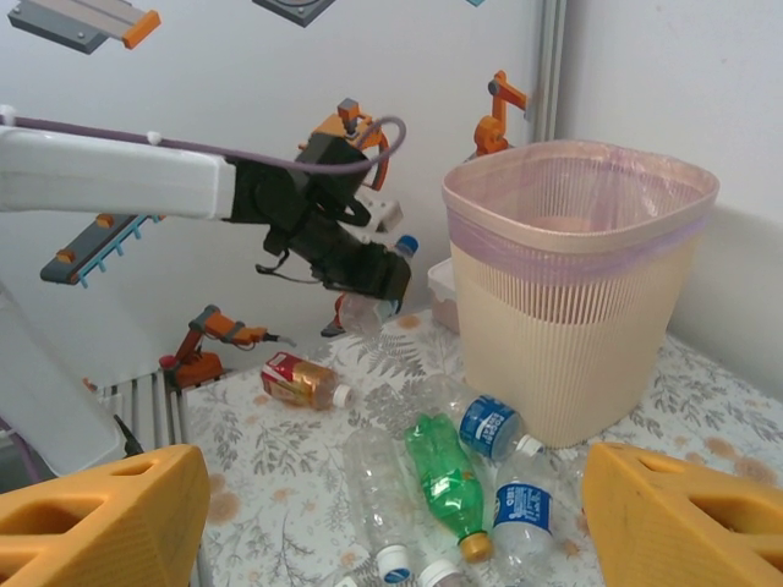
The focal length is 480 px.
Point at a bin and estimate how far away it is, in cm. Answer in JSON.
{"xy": [575, 330], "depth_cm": 46.9}
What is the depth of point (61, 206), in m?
0.342
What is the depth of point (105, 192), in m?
0.357
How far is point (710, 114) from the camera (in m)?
0.650
